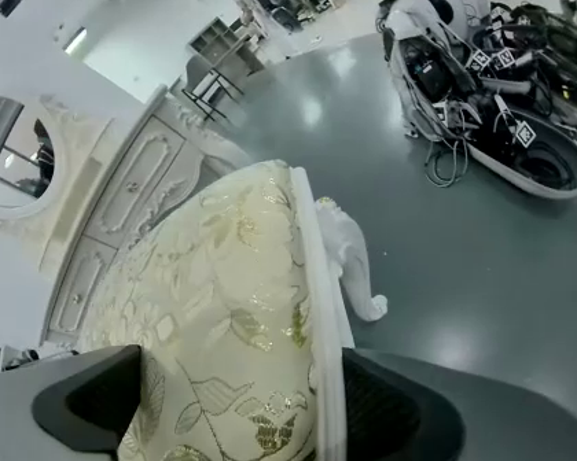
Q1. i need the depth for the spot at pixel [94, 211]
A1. approximately 42cm

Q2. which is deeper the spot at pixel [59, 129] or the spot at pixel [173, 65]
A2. the spot at pixel [173, 65]

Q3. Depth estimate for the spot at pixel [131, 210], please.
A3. approximately 49cm

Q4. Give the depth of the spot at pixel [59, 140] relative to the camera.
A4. approximately 49cm

